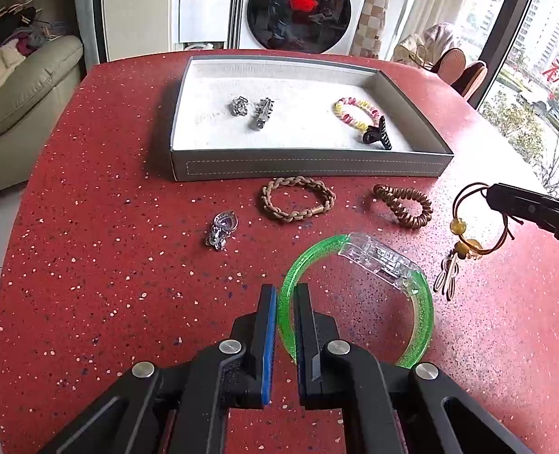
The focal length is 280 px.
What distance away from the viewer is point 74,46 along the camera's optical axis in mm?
645

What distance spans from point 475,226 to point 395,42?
61.33 inches

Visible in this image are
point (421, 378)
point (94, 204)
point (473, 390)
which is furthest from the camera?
point (94, 204)

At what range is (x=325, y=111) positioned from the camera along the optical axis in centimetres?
32.6

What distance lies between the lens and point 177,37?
3.253ft

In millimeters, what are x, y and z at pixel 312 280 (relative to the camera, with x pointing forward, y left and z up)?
(197, -24, -38)

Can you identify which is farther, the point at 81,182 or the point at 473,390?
the point at 81,182

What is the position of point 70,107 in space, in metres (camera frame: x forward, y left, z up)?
(0.289, 0.295, 0.164)

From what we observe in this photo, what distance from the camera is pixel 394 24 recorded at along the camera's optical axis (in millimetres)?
1227

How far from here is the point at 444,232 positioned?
24.4 cm

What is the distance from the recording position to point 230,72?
34.8cm

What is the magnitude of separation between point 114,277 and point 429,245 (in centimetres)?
26.1

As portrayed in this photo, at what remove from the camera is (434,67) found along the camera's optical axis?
84.6 cm

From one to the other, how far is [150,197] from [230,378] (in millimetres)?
189

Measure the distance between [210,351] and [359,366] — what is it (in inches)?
1.75

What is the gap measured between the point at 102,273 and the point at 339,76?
0.400 m

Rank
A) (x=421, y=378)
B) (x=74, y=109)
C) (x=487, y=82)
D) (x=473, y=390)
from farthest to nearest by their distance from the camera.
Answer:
(x=487, y=82), (x=74, y=109), (x=473, y=390), (x=421, y=378)

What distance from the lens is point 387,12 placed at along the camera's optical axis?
113.7cm

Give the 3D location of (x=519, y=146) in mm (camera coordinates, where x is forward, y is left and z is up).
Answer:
(3160, -3853, 1261)

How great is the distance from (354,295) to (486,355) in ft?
0.445

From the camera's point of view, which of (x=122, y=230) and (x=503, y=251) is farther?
(x=503, y=251)

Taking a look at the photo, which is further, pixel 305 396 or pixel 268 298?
pixel 268 298

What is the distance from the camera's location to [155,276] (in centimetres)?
18.2
